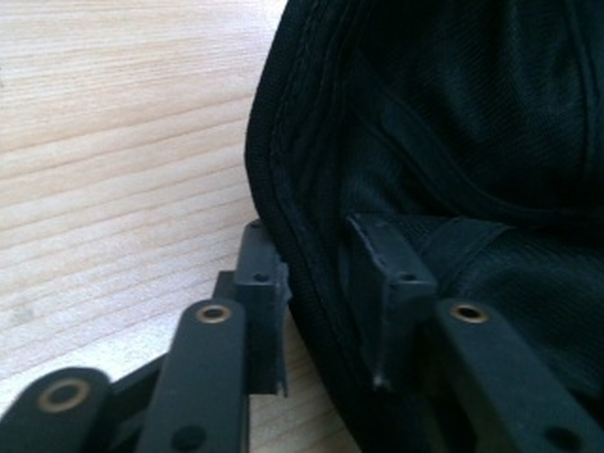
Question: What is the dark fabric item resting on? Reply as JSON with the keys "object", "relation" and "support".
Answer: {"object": "dark fabric item", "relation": "on", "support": "light wooden surface"}

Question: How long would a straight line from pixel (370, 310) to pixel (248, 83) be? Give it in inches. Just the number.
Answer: 4.7

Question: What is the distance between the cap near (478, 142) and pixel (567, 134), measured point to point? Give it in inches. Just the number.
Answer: 1.0

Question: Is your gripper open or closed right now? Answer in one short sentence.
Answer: My gripper is partly open, with its fingers on either side of the fabric edge.

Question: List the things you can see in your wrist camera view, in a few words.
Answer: Dark fabric cap, light wooden surface, black gripper fingers

